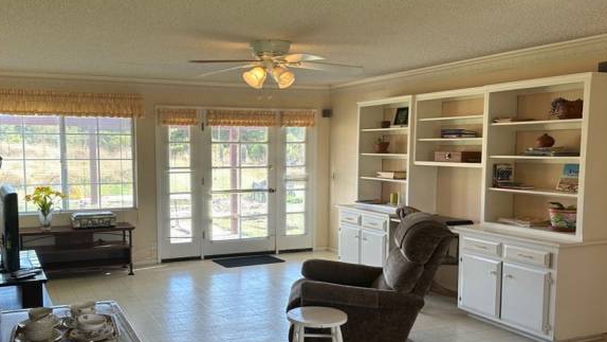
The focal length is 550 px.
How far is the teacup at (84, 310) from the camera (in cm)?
223.4
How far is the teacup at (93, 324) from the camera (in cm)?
209.4
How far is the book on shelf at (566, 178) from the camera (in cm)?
430.9
